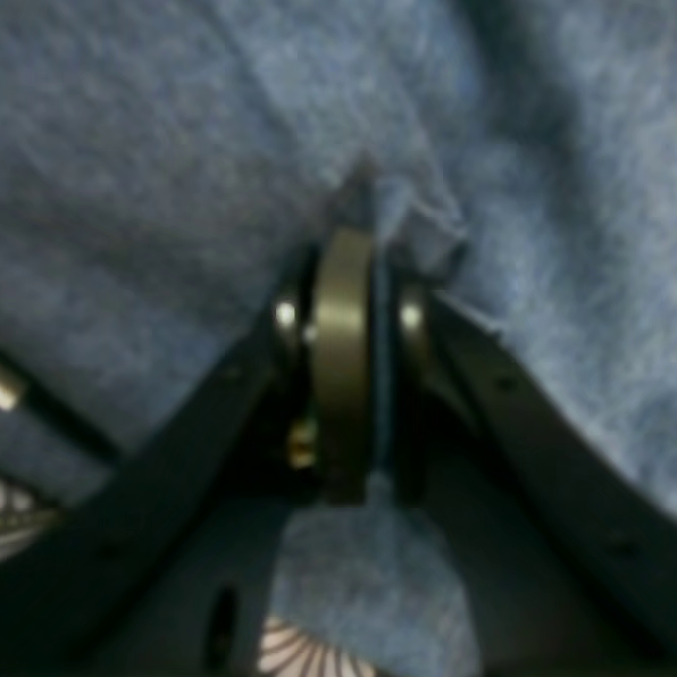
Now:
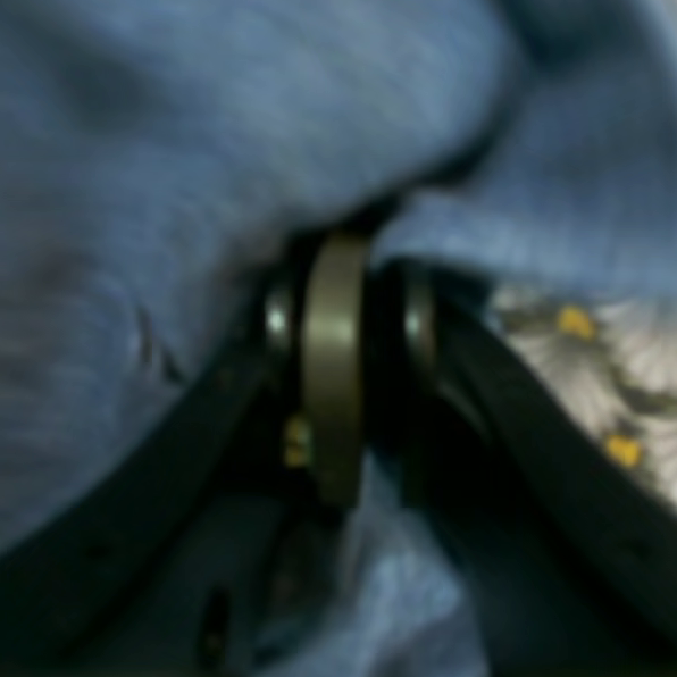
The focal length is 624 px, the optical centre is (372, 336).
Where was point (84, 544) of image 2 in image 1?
on the gripper
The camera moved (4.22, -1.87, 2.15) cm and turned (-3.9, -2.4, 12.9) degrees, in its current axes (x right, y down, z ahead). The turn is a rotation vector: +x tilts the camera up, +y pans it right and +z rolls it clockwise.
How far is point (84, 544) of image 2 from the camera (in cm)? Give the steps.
In image 1: it moves with the camera, so can't triangulate
Depth by eye ≈ 5.8 cm
